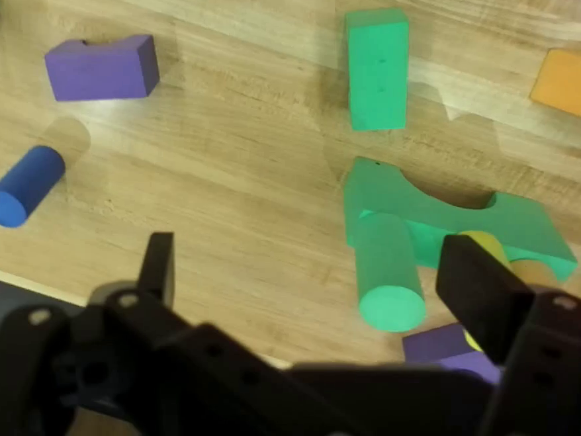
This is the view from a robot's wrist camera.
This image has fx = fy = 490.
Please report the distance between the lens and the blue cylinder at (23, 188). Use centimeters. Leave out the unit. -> 40.6
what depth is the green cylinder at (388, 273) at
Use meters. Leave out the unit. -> 0.290
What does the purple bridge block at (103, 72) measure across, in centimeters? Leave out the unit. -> 4.0
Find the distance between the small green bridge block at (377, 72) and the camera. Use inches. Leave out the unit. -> 12.7
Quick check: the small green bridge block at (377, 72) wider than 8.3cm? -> No
